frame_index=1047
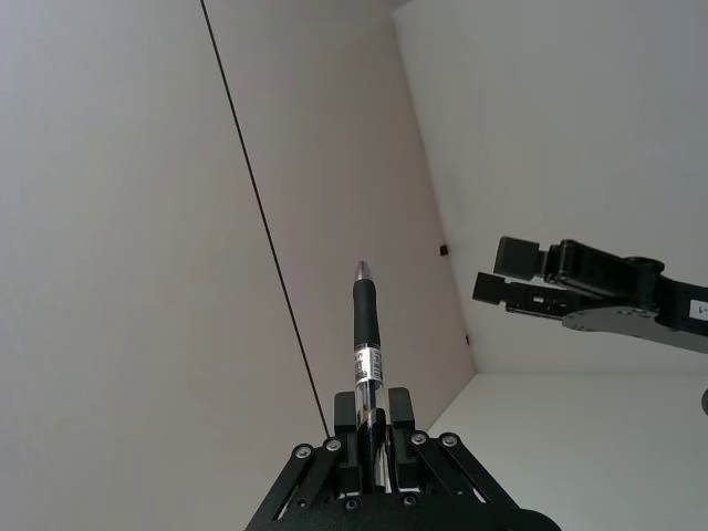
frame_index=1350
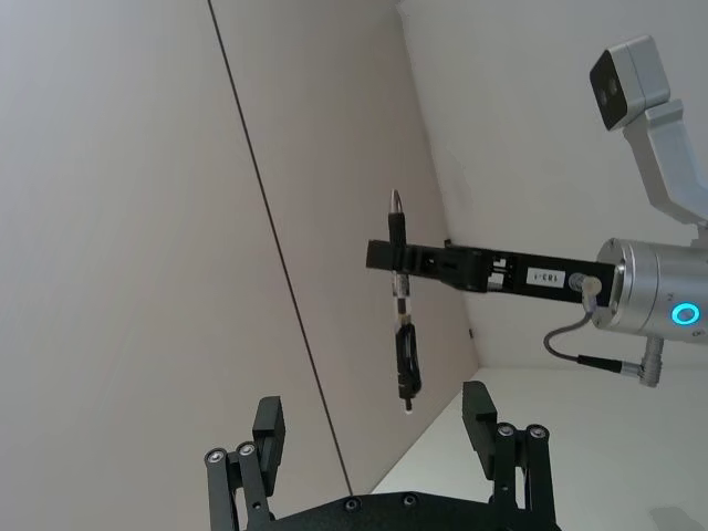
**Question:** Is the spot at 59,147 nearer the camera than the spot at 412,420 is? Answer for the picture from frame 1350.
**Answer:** Yes.

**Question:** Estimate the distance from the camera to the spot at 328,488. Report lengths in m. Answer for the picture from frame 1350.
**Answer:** 0.490 m.

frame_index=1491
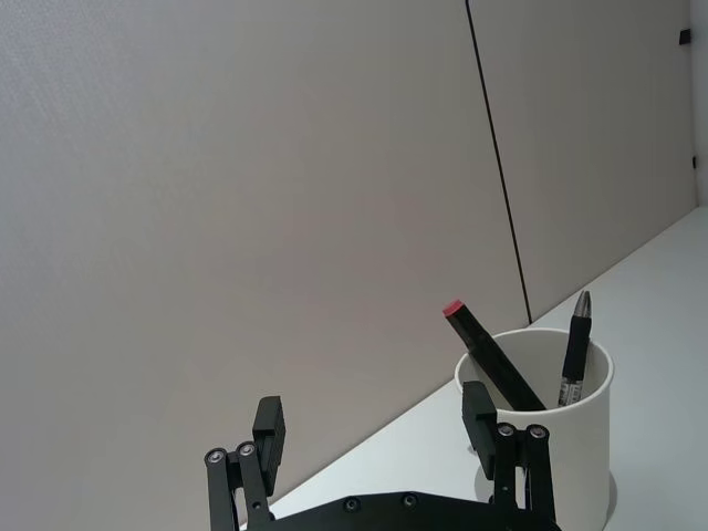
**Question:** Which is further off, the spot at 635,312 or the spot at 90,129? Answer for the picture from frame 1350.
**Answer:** The spot at 90,129.

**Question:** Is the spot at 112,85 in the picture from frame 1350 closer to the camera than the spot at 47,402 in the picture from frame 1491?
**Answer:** No.

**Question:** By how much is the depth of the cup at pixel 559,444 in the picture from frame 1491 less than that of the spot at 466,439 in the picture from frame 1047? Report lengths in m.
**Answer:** 0.401 m.

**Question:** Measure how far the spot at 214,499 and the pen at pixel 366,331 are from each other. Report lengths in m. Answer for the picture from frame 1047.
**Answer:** 0.313 m.

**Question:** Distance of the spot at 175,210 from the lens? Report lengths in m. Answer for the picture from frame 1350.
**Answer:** 0.402 m.

